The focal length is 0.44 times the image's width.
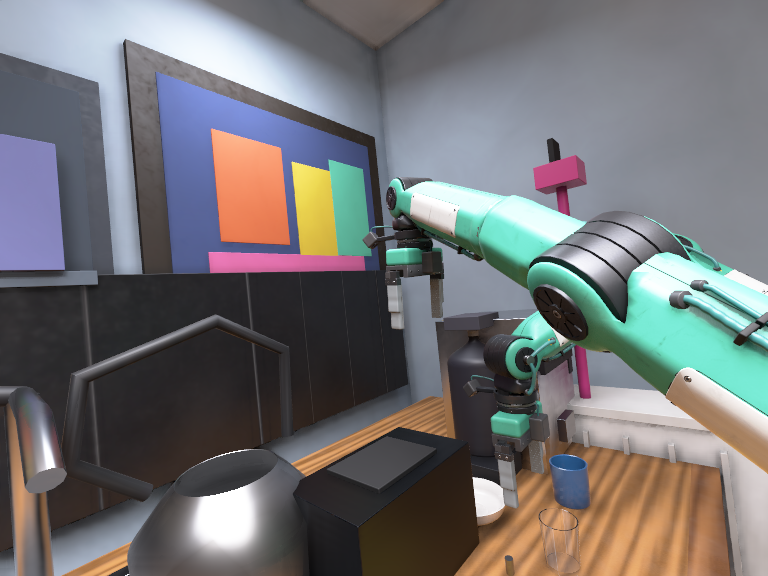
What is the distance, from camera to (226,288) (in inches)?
50.76

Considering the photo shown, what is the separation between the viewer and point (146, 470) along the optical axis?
1.060m

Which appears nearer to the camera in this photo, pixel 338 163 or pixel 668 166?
pixel 668 166

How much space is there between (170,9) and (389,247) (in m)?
1.384

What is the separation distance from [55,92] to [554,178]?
5.092 ft

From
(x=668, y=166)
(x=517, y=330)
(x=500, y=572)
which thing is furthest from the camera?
(x=668, y=166)

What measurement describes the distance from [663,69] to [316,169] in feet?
4.635

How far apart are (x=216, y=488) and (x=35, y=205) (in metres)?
0.847

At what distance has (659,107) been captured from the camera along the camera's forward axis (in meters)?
1.300

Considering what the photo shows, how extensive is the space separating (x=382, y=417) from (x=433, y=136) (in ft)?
5.093

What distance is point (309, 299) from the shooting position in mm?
1557

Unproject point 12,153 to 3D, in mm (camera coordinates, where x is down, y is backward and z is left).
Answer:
(-336, -890, 929)

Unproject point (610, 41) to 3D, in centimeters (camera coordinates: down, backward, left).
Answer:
(-96.2, -138.8, -88.4)

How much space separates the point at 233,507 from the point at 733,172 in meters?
1.696

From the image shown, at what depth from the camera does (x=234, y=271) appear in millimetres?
1351

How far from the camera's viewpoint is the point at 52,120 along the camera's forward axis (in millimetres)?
1004

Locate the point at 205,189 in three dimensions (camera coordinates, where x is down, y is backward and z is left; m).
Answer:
(-0.361, -1.304, 0.654)

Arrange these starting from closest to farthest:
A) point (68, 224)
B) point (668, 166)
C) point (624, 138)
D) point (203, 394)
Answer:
point (68, 224) → point (203, 394) → point (668, 166) → point (624, 138)

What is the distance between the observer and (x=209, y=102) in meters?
1.345

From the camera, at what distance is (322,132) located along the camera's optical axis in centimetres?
175.5

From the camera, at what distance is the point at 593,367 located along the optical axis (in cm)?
148.1

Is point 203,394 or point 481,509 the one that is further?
point 203,394

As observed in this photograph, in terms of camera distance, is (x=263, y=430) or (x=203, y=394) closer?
(x=203, y=394)
